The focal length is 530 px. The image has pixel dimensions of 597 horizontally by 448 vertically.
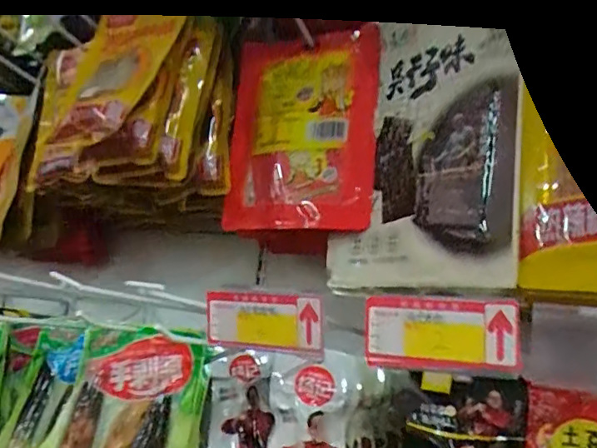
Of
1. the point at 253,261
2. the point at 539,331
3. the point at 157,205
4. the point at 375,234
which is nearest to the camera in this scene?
the point at 539,331

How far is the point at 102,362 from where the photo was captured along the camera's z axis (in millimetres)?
543

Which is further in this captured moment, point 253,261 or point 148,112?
point 253,261

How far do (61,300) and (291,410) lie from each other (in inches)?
19.14

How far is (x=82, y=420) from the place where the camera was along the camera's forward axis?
0.52 m

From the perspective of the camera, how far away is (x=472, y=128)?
436mm

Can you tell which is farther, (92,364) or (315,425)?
(92,364)

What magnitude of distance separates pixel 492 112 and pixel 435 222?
0.10 m

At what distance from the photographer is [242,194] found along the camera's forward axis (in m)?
0.58

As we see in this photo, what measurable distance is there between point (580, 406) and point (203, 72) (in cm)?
48.0

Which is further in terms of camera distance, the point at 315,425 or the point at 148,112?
the point at 148,112

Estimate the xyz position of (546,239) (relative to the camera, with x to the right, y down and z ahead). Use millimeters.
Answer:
(176, 11, 377)

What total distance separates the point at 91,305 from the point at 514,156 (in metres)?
0.64

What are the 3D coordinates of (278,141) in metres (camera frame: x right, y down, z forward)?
(-0.021, -0.084, 0.547)

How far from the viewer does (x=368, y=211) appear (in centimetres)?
50.8

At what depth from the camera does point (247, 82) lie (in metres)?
0.62

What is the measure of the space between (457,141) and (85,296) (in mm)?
579

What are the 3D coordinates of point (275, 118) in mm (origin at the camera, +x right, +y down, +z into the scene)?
(-25, -114, 574)

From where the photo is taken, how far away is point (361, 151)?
1.700ft

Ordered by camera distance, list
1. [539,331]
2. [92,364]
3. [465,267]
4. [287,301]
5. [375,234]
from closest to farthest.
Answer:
[539,331] → [287,301] → [465,267] → [375,234] → [92,364]

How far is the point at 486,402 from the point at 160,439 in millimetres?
305

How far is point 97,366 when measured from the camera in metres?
0.54

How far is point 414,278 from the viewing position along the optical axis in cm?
44.6
